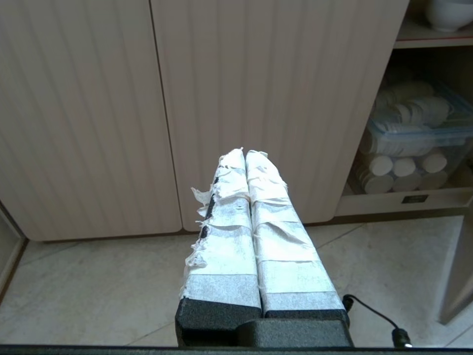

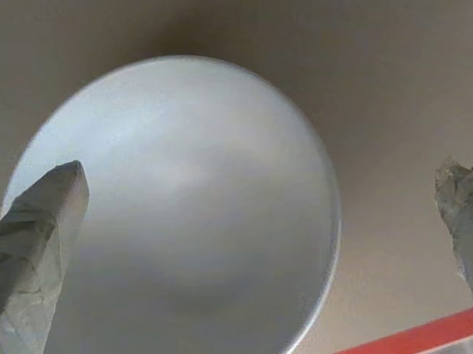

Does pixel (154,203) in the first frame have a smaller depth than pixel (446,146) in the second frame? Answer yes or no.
no
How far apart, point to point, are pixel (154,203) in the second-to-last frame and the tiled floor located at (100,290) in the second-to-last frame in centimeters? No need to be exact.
27 cm
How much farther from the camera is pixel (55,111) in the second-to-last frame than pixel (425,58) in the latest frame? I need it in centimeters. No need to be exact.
39 cm
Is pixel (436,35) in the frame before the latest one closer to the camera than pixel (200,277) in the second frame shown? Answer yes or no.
no
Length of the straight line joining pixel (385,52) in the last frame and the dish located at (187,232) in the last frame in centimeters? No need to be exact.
12 cm
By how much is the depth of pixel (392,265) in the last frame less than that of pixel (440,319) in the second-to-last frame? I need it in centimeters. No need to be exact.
59 cm
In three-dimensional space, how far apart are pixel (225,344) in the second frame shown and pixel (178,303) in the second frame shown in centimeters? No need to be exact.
3 cm
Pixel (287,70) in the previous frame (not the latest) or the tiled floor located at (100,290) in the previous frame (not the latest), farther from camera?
the tiled floor located at (100,290) in the previous frame (not the latest)
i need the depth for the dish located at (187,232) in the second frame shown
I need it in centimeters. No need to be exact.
20 cm
